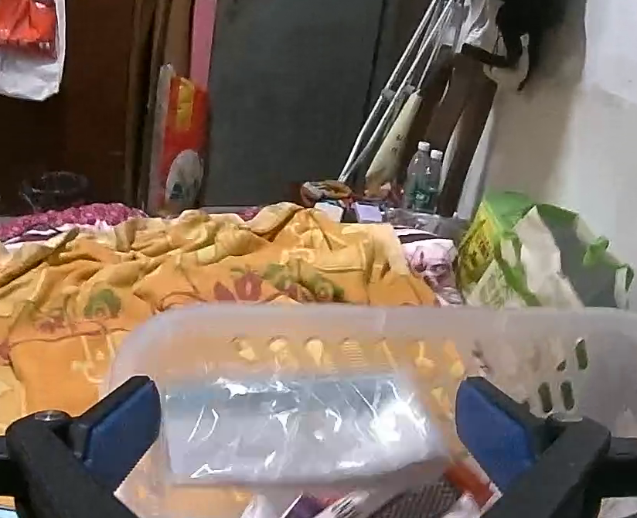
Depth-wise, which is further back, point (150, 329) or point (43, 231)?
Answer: point (43, 231)
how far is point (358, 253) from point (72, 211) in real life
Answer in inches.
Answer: ~25.4 inches
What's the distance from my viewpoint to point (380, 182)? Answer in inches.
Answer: ~72.6 inches
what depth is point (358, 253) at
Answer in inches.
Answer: ~42.7 inches
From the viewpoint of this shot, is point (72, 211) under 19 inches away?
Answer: no
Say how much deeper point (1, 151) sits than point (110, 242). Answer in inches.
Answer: ~39.4 inches
